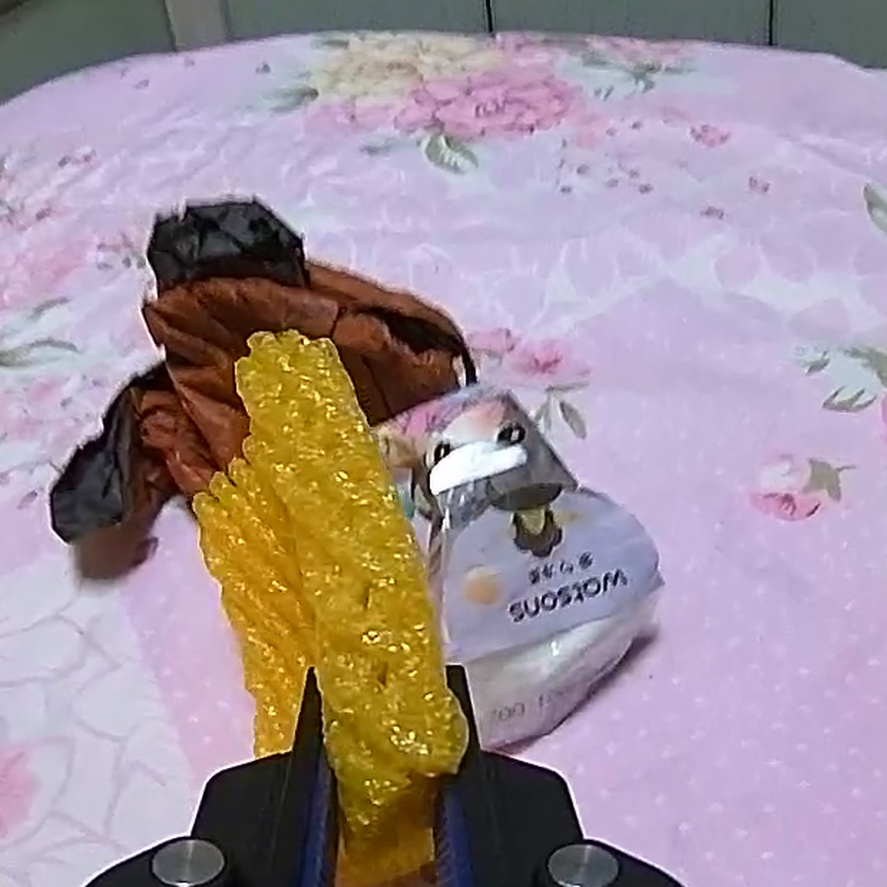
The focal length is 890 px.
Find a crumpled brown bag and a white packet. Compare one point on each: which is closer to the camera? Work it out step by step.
Crumpled brown bag: at (198, 327), depth ≈ 19.6 cm
White packet: at (536, 588), depth ≈ 15.5 cm
Compare the depths: 15.5 < 19.6
Answer: white packet
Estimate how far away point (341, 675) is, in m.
0.099
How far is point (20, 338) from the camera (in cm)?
28.7
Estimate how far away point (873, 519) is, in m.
0.178
